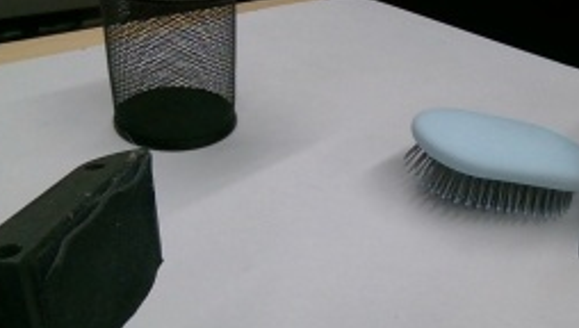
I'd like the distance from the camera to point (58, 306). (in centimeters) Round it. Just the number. 7
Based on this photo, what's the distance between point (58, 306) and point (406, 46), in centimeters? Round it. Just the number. 52
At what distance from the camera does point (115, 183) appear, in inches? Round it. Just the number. 3
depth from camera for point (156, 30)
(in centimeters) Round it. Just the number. 29
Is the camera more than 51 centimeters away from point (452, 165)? no
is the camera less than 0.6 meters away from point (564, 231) yes
